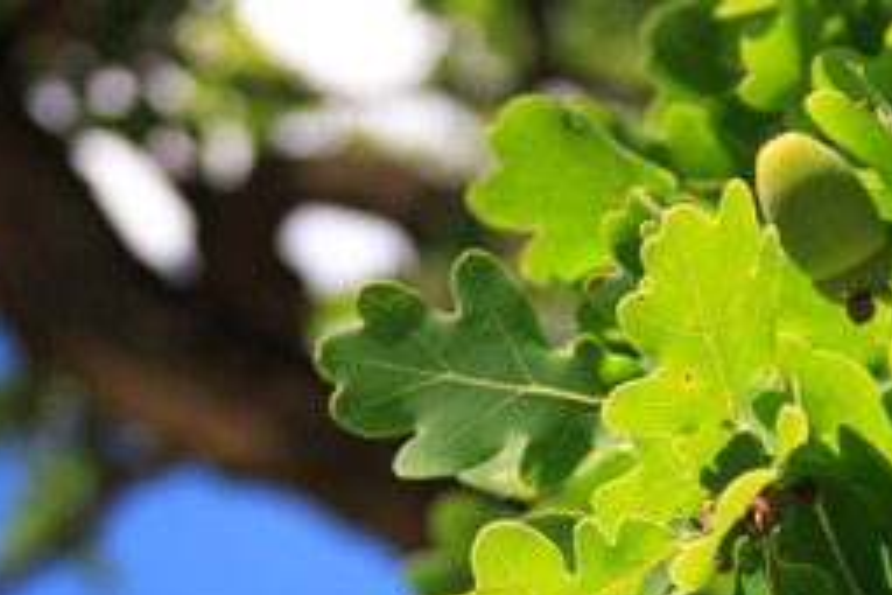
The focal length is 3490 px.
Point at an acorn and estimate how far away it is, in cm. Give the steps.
Position in the image: (823, 215)
Edges: (774, 138), (872, 288)
Apparent span = sqrt((872 - 774)**2 + (288 - 138)**2) = 179 px
Actual span ~ 2.5 cm
Depth = focal length * actual span / apparent span = 3490 * 2.5 / 179 = 48.7 cm
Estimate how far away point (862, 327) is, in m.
0.491
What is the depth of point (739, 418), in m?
0.475
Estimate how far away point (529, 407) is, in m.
0.514
